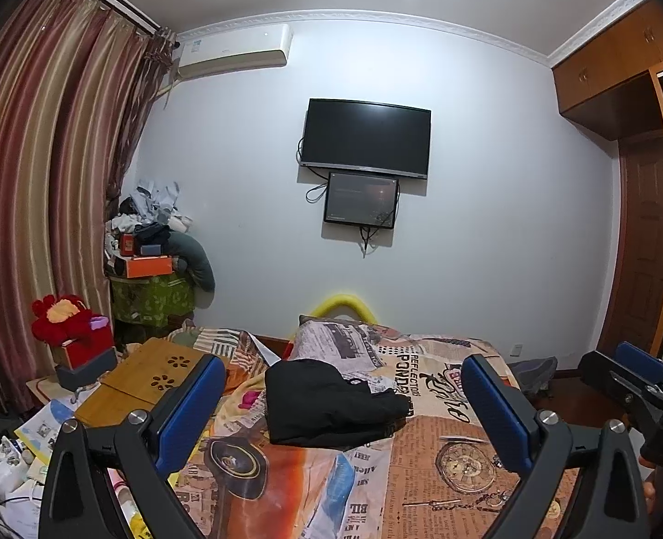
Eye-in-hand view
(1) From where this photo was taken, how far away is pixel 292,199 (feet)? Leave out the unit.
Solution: 5.3
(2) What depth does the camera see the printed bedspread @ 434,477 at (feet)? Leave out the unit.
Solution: 1.2
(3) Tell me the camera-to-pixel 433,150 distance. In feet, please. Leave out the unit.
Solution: 4.8
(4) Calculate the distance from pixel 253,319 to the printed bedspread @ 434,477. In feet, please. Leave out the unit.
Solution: 5.0
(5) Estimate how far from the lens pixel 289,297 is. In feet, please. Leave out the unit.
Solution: 5.6
